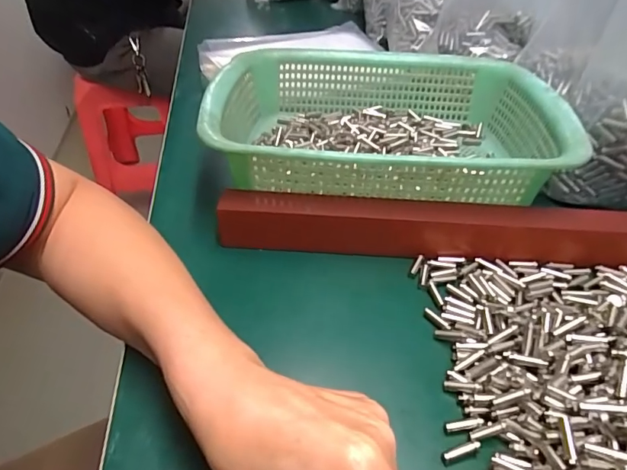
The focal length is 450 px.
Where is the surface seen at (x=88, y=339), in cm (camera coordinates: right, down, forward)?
(-34.3, 15.9, 69.5)

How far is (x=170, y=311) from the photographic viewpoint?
0.23 metres

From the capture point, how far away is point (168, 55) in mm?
1148

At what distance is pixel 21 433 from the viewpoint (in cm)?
64.6

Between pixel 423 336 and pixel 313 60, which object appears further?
pixel 313 60

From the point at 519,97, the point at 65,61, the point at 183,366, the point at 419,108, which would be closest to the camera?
the point at 183,366

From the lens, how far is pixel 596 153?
363mm

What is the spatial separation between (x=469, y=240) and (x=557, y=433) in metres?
0.15

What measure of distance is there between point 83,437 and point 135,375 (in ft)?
0.86

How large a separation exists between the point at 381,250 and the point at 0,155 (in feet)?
0.83

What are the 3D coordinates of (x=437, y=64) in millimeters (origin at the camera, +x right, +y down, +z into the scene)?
(130, -179, 472)

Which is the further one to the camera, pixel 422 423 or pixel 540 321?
pixel 540 321

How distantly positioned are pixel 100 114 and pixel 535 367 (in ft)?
4.68

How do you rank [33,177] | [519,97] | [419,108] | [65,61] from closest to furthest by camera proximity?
[33,177] → [519,97] → [419,108] → [65,61]

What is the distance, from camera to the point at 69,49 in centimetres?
116.3

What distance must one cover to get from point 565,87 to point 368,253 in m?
0.26

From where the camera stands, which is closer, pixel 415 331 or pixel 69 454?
pixel 415 331

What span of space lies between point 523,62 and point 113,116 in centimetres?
136.2

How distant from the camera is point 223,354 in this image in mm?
214

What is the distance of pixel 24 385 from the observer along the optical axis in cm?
66.4

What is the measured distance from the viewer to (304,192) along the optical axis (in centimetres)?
34.5

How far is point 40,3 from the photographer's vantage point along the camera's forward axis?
42.93 inches

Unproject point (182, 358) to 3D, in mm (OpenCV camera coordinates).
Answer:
(-60, 57, 209)
